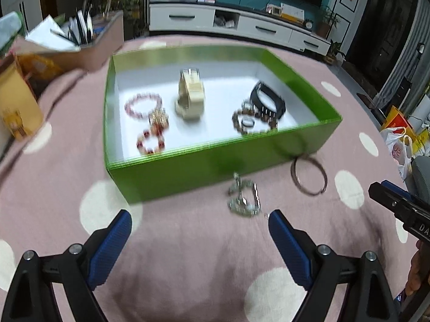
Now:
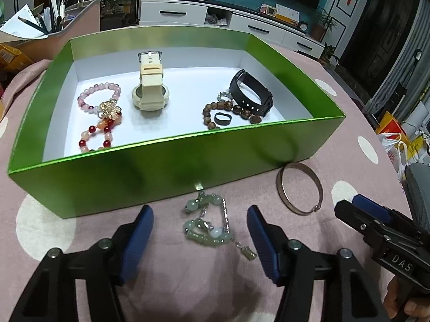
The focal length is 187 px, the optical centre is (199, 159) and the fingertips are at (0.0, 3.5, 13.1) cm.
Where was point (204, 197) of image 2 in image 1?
[240, 183]
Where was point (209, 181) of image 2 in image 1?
[242, 171]
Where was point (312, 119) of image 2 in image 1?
[315, 124]
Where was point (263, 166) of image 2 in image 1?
[280, 159]
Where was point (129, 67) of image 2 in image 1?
[164, 78]
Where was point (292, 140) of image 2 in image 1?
[301, 139]
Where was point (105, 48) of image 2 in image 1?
[144, 63]
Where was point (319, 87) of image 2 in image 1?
[321, 94]
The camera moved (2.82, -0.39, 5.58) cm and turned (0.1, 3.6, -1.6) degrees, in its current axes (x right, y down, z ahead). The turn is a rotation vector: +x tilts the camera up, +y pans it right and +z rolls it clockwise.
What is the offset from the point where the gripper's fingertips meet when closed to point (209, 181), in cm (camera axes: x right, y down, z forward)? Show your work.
Match in image 1: (242, 171)
Lens distortion: too large to triangulate
Depth ≈ 14.5 cm
Right of the camera = (x − centre x) × depth / focal length = (209 − 199) × 14.5 / 187 = 0.8 cm
Down from the camera = (y − centre y) × depth / focal length = (181 − 159) × 14.5 / 187 = 1.7 cm
From the fingertips = (right, down, depth) − fingertips = (0.8, 1.7, 14.5) − (0.0, 3.5, 13.1) = (0.8, -1.8, 1.4) cm
Between the fingers? no
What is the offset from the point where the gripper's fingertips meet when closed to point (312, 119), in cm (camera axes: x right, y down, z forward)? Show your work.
Match in image 1: (315, 124)
Lens distortion: too large to triangulate
Depth ≈ 12.2 cm
Right of the camera ≈ 8.7 cm
Down from the camera ≈ -3.1 cm
From the fingertips = (right, down, depth) − fingertips = (8.7, -3.1, 12.2) − (0.0, 3.5, 13.1) = (8.7, -6.6, -0.9) cm
Between the fingers? no
